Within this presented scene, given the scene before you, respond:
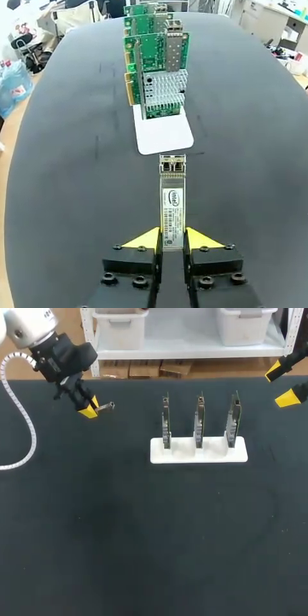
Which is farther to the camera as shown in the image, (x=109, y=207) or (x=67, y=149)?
(x=67, y=149)

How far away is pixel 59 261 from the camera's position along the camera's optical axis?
0.588 feet

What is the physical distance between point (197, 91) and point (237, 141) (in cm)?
12.3

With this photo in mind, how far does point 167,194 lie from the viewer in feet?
0.324

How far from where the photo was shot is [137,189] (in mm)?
227

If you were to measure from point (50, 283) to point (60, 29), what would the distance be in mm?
2091

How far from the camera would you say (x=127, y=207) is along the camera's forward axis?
0.706 ft

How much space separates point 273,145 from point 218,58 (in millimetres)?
261

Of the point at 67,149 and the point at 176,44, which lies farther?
the point at 67,149

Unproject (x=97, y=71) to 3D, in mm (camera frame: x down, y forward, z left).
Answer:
(-189, 366, 132)

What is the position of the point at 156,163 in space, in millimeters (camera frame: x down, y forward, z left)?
(13, 244, -3)

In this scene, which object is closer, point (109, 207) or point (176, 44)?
point (176, 44)

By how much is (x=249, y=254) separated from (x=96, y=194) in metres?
0.211

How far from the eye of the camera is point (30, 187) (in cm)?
23.4

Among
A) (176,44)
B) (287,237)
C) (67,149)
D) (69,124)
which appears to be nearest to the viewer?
(176,44)

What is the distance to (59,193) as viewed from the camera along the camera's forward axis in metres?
0.228

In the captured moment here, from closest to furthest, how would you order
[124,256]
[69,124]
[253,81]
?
1. [124,256]
2. [69,124]
3. [253,81]

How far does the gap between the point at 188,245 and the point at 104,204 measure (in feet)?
0.510

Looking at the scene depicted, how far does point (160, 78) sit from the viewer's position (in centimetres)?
18.4

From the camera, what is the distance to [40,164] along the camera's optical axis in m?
0.253

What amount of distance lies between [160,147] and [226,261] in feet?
0.650

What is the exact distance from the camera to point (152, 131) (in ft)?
0.875

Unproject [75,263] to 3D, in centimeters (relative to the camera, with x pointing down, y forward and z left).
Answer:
(13.5, 17.9, 10.2)
